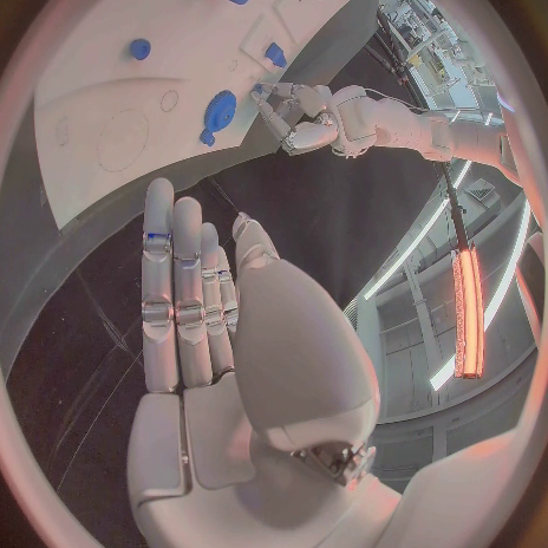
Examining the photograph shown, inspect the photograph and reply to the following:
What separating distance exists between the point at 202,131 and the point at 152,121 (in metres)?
0.10

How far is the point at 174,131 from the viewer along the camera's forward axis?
15.6 cm

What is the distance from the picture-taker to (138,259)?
567 millimetres

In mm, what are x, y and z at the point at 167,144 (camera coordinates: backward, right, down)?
(-162, -146, -144)

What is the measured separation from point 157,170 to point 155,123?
0.08 metres

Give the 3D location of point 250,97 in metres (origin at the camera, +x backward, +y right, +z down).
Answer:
(-0.233, -0.041, -0.271)

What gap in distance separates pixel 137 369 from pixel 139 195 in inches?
24.62

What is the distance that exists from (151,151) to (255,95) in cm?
19.5

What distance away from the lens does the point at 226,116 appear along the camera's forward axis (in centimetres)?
19.7

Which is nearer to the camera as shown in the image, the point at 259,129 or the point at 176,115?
the point at 176,115

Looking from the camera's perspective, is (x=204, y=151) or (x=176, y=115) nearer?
(x=176, y=115)

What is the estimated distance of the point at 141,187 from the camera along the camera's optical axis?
0.580 ft

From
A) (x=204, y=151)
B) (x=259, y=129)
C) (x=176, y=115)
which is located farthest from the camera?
(x=259, y=129)

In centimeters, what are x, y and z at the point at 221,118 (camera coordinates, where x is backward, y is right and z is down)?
(-19.4, -7.9, -19.3)

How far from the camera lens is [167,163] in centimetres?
18.8

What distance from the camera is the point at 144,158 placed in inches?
5.64

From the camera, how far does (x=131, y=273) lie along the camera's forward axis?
1.746ft

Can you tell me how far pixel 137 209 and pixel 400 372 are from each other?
3183 mm

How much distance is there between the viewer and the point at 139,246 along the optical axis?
1.897 feet

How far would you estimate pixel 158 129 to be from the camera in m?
0.13

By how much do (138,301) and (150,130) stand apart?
645 mm

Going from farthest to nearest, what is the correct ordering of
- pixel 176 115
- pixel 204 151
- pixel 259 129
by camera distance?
1. pixel 259 129
2. pixel 204 151
3. pixel 176 115
